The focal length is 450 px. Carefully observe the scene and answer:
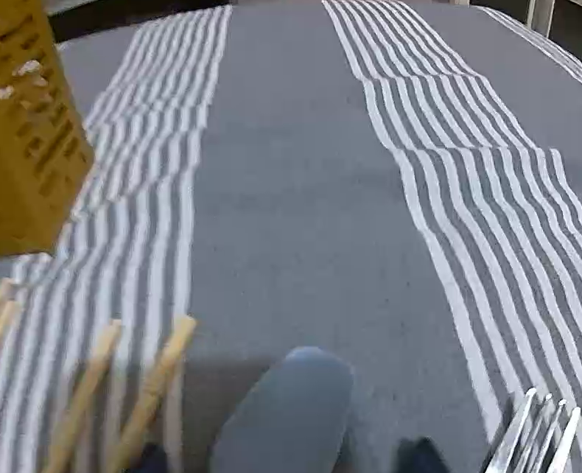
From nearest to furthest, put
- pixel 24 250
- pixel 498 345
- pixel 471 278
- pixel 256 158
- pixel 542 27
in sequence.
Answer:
pixel 498 345
pixel 471 278
pixel 24 250
pixel 256 158
pixel 542 27

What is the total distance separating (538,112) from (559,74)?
3.76 inches

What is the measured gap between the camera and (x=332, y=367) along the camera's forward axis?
5.37 inches

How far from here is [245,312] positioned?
0.15 meters

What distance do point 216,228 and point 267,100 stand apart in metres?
0.12

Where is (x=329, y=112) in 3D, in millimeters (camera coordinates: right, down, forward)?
(22, -72, 253)

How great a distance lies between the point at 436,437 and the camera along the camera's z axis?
0.382 feet

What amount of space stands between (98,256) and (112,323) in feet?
0.13

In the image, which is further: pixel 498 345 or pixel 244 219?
pixel 244 219

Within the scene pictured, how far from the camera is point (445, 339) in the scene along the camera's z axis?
0.462 feet

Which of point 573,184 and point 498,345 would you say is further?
point 573,184

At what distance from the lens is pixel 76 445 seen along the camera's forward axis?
120 millimetres

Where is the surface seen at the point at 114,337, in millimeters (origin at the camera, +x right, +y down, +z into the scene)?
(-63, 34, 151)

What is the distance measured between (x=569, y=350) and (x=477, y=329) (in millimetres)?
36

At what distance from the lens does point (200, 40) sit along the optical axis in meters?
0.37

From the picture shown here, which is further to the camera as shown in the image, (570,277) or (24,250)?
(24,250)

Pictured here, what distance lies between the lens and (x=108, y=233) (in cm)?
19.3

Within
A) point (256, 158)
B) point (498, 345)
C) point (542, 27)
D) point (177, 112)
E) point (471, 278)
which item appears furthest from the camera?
point (542, 27)

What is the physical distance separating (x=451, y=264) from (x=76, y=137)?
7.67 inches

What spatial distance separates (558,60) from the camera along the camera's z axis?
329 mm

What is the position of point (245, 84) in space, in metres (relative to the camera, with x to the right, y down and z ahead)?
(-0.029, -0.102, 0.290)

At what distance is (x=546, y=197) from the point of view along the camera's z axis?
190 millimetres

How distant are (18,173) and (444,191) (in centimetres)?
18.5
